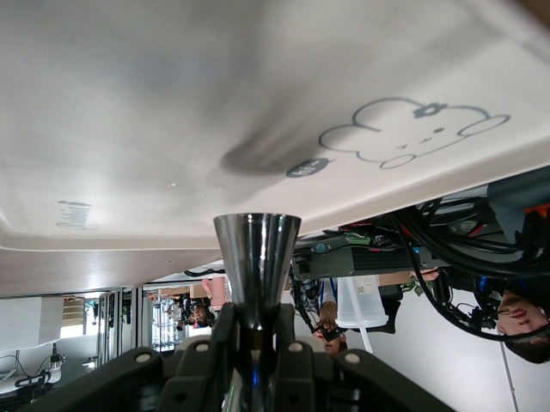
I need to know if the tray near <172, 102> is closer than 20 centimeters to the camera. yes
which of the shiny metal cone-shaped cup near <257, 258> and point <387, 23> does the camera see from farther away The shiny metal cone-shaped cup near <257, 258> is deeper.
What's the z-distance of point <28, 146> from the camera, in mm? Roughly 114 millimeters.
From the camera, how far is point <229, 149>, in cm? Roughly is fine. Its depth is about 13 centimeters.
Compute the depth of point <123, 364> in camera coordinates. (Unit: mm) It's about 107 millimeters away.
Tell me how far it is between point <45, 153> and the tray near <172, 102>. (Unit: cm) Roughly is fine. Roughly 6 centimeters in a straight line.
